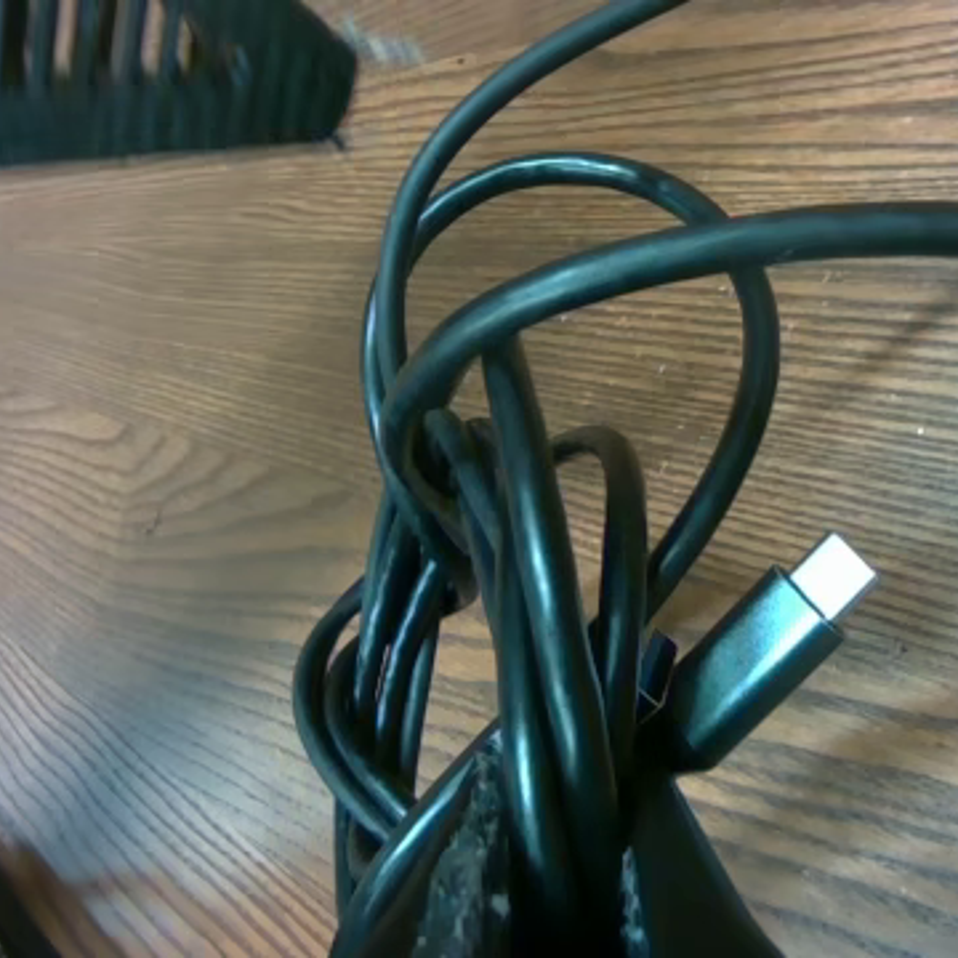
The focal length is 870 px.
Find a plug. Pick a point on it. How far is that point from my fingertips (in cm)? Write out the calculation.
Where the fingertips would meet: pixel (600, 791), depth ≈ 9.5 cm
Plug: pixel (773, 639), depth ≈ 9.7 cm
Ahead = object depth − fingertip depth = 9.7 − 9.5 = 0.2 cm
Right of the fingertips ≈ 1.9 cm
Down from the fingertips ≈ -1.6 cm
Distance = √(ahead² + right² + down²) = √(0.2² + 1.9² + (-1.6)²) = 2.5 cm
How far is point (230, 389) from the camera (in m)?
0.360
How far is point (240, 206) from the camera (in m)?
0.395
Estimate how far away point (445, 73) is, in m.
0.322
